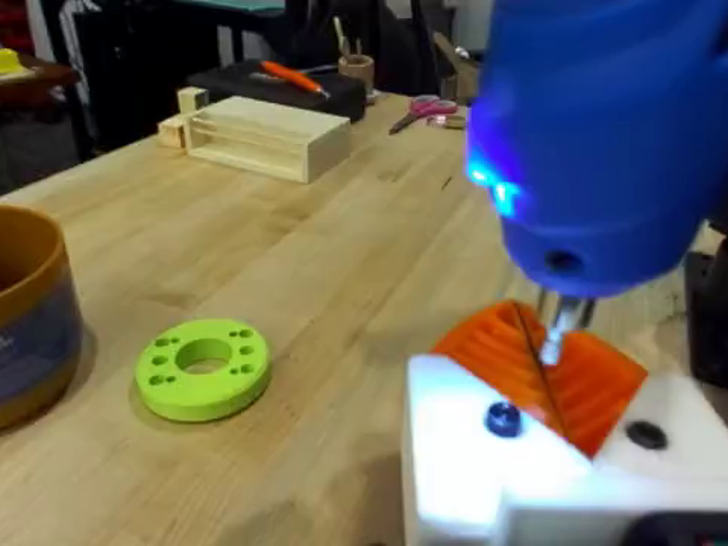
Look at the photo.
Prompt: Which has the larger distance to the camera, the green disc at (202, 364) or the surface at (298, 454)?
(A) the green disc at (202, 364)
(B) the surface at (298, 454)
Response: (A) the green disc at (202, 364)

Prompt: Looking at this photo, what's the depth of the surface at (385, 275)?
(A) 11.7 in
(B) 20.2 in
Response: (B) 20.2 in

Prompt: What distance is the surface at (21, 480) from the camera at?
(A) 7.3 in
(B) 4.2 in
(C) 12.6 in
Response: (C) 12.6 in

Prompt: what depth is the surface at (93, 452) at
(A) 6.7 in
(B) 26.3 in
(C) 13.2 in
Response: (C) 13.2 in

